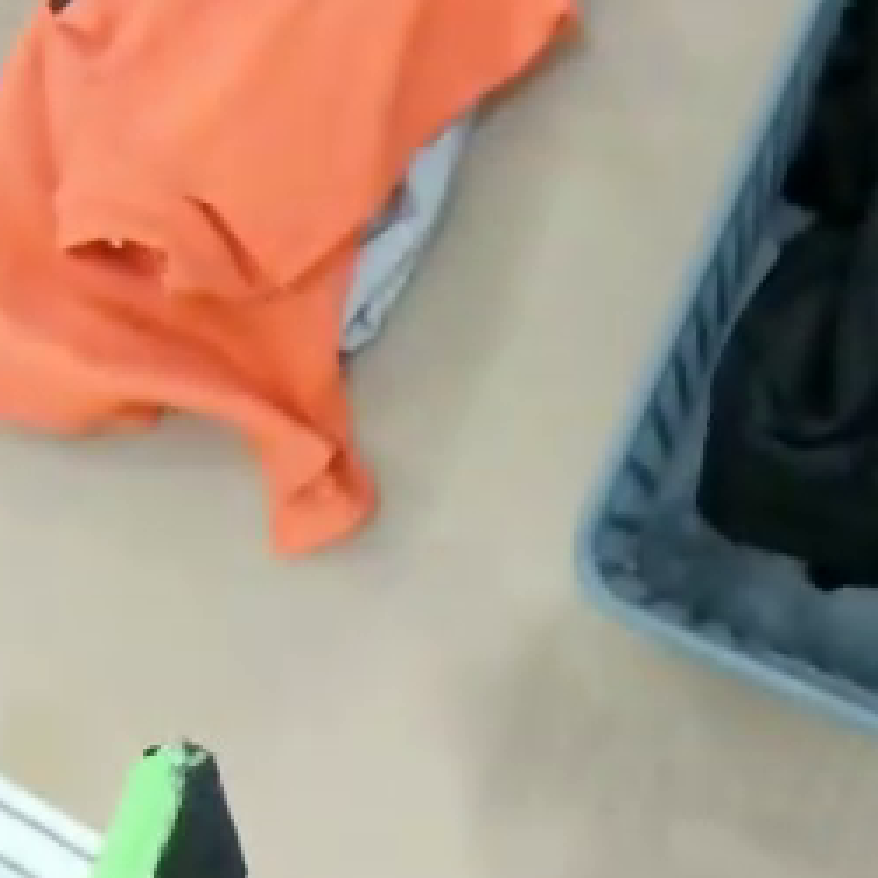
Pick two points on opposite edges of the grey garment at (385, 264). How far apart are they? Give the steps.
True span ≈ 10.0 cm
Endpoints: (344, 347), (455, 125)
Span in pixels = √((455 - 344)² + (347 - 125)²) = 248 px
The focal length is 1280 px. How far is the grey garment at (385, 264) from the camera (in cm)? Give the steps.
Depth = focal length × true span / span in pixels = 1280 × 10.0 / 248 = 51.6 cm
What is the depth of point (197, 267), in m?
0.45
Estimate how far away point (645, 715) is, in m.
0.49
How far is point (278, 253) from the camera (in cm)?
45.6
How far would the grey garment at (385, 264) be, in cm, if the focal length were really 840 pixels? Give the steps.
Depth = focal length × true span / span in pixels = 840 × 10.0 / 248 = 33.9 cm
